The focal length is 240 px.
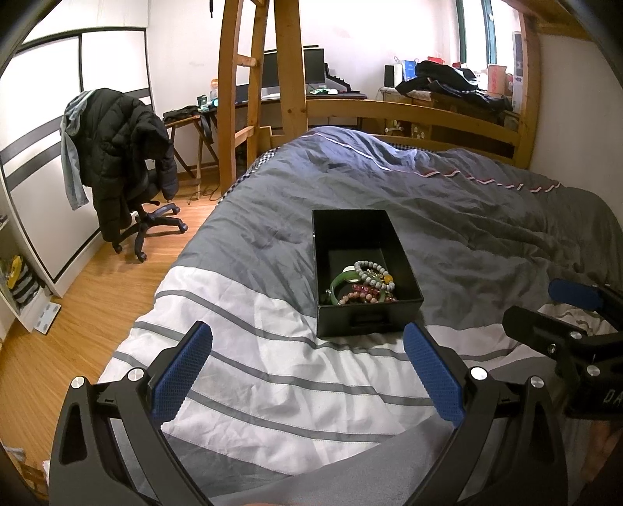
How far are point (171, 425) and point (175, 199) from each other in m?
2.115

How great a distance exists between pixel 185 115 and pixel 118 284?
4.218ft

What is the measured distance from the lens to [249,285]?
292 mm

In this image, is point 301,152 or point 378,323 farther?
point 301,152

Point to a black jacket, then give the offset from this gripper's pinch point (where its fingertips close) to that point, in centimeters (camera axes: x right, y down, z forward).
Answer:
(120, 155), offset (-92.6, -54.4, 69.3)

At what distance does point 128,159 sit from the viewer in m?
0.868

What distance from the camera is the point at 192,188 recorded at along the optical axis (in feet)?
6.566

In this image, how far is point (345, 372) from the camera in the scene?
23.3 centimetres

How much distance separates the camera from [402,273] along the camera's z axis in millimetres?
299

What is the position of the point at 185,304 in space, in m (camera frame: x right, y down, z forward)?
(-0.136, 0.049, 0.236)

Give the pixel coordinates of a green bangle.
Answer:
[340, 280]

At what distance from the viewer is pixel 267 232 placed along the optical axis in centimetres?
38.4

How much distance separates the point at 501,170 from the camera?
579mm

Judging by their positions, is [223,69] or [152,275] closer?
[223,69]

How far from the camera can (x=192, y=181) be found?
2.121 m

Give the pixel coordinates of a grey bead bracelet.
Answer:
(368, 268)

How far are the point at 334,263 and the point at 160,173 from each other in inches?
50.35

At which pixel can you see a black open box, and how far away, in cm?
[405,268], 29.1 cm

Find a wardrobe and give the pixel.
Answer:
[55, 136]

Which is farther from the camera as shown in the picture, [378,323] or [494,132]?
[494,132]

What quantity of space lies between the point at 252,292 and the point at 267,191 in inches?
8.78

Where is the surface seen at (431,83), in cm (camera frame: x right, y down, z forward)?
(52.4, -75.5, 72.2)
